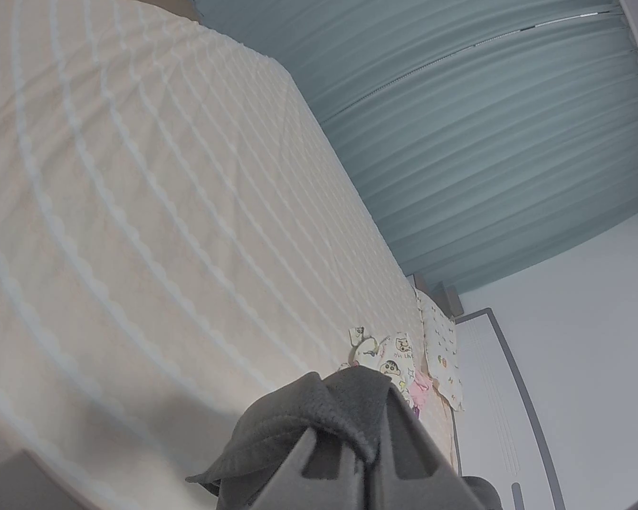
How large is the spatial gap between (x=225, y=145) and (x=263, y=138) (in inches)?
7.27

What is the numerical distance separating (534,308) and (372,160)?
1.532 m

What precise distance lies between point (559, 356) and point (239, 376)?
161.2 centimetres

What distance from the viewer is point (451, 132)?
52.43 inches

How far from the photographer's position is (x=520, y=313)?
1322 millimetres

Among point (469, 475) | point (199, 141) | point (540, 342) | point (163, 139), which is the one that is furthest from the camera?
point (540, 342)

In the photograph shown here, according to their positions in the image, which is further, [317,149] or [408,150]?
[408,150]

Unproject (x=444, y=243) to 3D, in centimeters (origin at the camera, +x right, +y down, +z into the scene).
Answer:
(94.6, -8.7, 170.8)

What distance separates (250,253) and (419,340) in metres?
1.039

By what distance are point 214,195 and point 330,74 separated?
142.7cm

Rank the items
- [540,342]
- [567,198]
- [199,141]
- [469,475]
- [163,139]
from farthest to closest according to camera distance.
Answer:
[567,198]
[540,342]
[469,475]
[199,141]
[163,139]

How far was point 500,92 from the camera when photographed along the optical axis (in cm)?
110.7

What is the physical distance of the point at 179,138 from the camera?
397 mm

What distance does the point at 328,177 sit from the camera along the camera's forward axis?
1.027 meters

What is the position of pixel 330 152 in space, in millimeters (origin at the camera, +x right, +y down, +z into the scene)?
(51, -533, 1230)

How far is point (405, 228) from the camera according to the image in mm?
1735

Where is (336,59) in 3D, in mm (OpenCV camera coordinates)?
(61, -1237, 1319)

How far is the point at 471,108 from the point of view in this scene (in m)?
1.224

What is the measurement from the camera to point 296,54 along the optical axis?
136.3cm

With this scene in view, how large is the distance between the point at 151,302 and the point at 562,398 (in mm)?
1611

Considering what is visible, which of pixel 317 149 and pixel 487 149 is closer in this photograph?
pixel 317 149

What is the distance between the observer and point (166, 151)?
0.365m
